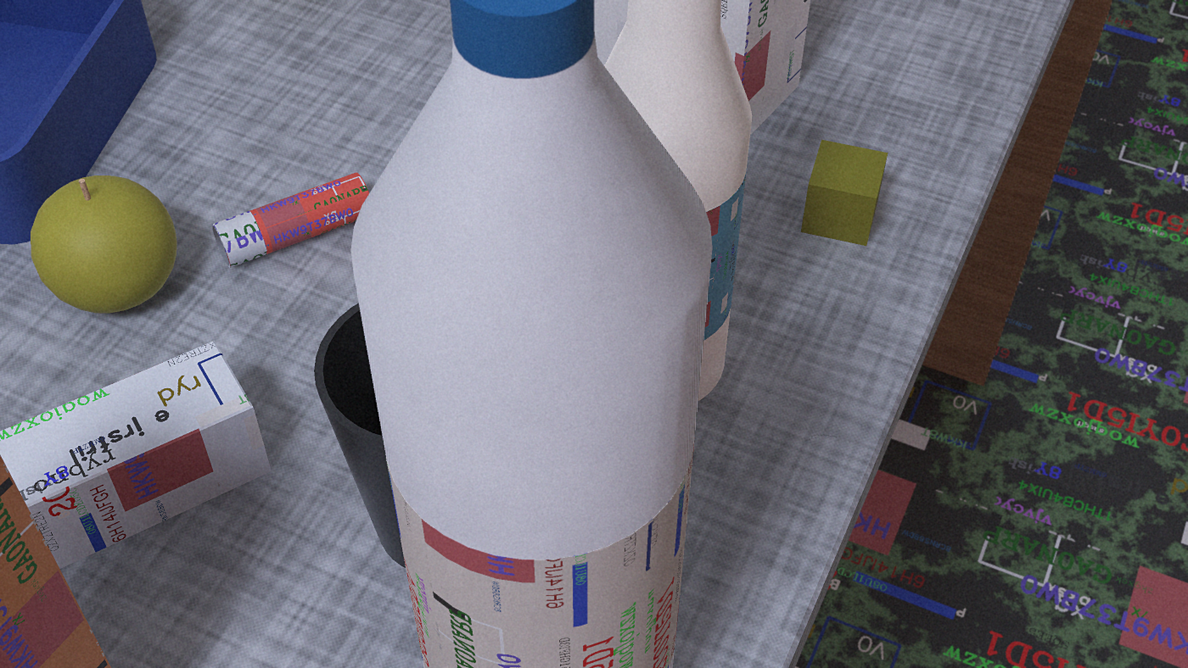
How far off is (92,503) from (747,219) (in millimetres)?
316

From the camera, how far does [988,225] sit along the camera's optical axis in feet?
4.572

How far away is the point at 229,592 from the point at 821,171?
1.030 feet

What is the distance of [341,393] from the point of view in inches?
20.79

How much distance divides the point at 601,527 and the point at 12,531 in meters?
0.164

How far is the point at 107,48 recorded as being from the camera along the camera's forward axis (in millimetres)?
709

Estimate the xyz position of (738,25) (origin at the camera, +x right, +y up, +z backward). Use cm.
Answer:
(6.5, 13.9, -66.4)

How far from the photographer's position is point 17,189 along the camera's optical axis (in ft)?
2.159

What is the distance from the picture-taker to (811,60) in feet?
2.513

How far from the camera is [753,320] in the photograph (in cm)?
65.2

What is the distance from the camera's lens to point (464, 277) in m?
0.327

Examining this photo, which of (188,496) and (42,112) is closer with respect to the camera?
(188,496)

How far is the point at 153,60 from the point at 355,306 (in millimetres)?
303

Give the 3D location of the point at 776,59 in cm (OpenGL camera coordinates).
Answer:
(8.7, 13.1, -71.0)

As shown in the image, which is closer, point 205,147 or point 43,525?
point 43,525

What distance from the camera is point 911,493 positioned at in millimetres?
1464

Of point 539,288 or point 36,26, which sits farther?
point 36,26
